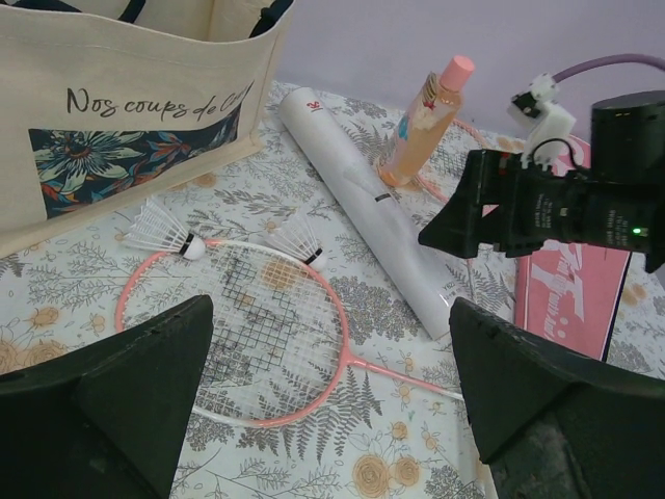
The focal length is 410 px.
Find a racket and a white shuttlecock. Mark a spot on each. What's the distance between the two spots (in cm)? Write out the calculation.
Racket: pixel (281, 353), depth ≈ 43.7 cm
White shuttlecock: pixel (156, 231), depth ≈ 41.2 cm
Offset across the image ≈ 18.0 cm
Depth offset = 43.7 - 41.2 = 2.5 cm
Straight-line distance = sqrt(offset across the image^2 + depth offset^2) = sqrt(18.0^2 + 2.5^2) = 18.2 cm
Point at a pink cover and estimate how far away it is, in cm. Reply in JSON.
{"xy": [568, 286], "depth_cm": 62.3}
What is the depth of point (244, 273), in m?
0.470
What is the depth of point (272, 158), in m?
0.580
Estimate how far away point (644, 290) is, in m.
0.717
